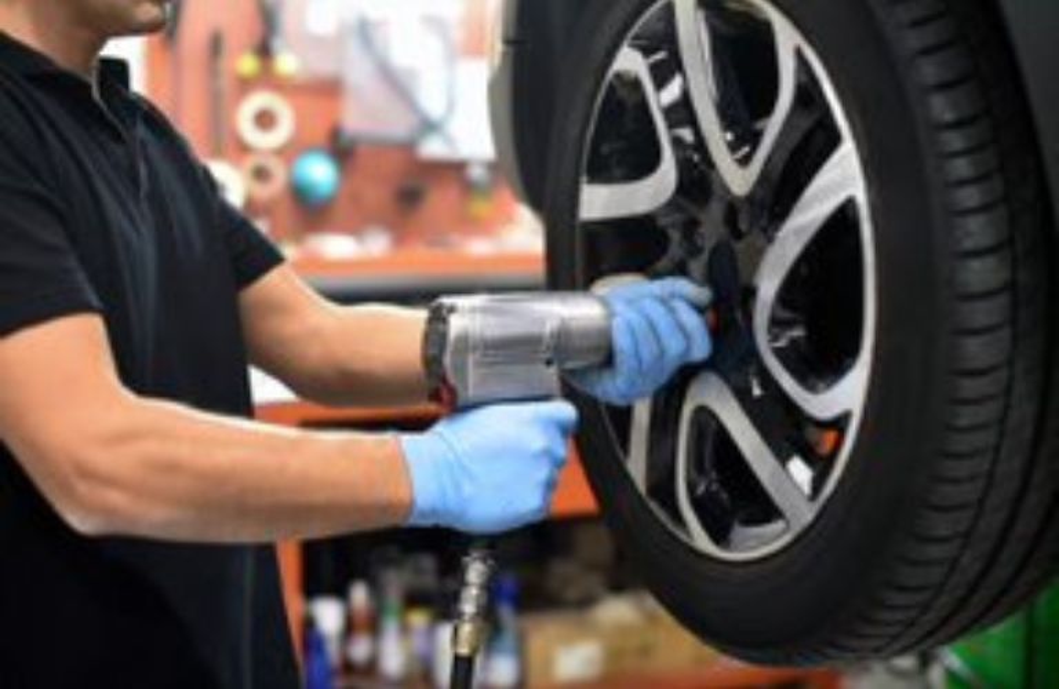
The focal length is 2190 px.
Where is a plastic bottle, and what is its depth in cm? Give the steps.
Pixel: (360, 630)
Edge pixels: (359, 579), (361, 675)
Size in the image = sqrt((361 - 359)^2 + (675 - 579)^2) = 96 px
Physical size ≈ 18.4 cm
Depth = focal length * physical size / size in the image = 2190 * 18.4 / 96 = 419.8 cm
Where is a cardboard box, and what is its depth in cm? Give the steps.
Pixel: (607, 648)
Edge pixels: (524, 648), (713, 651)
Size in the image = sqrt((713 - 524)^2 + (651 - 648)^2) = 189 px
Physical size ≈ 37.1 cm
Depth = focal length * physical size / size in the image = 2190 * 37.1 / 189 = 429.9 cm
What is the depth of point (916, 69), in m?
2.075
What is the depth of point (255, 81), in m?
4.722
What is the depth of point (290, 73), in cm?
473.1
